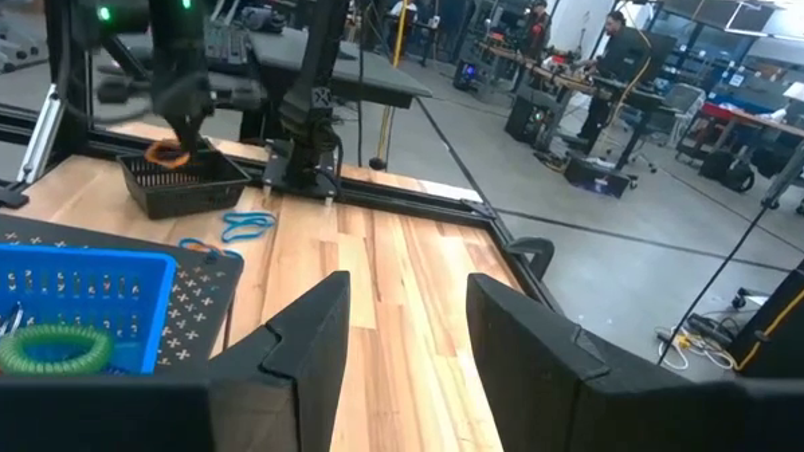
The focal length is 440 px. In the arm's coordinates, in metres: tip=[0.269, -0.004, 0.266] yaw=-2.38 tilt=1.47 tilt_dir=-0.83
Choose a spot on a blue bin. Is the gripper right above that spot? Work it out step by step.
Blue bin: pixel (101, 289)
Where the gripper would land: below the image
Error right in the image ≈ -0.136 m
Error up in the image ≈ 0.102 m
Image right, in the arm's axes = (cos(yaw), sin(yaw)) = (cos(-2.38), sin(-2.38)) = (-0.724, -0.690)
Image up, in the arm's axes = (-sin(yaw), cos(yaw)) = (0.690, -0.724)
Move = error right * image right + error up * image up = -0.136 * (-0.724, -0.690) + 0.102 * (0.690, -0.724) = (0.169, 0.020) m
New position = tip + move = (0.269, -0.004) + (0.169, 0.020) = (0.438, 0.016) m
Length of the move = sqrt(0.169^2 + 0.020^2) = 0.170 m
Lined up (within 0.02 m)? 0.170 >= 0.02, so no
